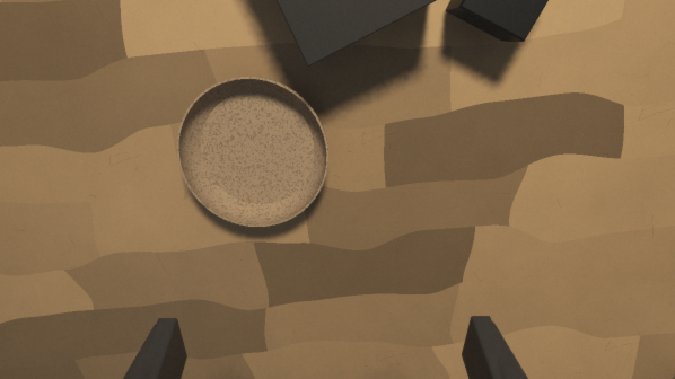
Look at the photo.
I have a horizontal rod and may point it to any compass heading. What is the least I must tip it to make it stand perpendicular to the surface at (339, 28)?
90 deg.
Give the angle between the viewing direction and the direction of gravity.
17 deg.
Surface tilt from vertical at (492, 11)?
90 deg.
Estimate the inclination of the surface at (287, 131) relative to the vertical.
90 deg.
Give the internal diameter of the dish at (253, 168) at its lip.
3 in.
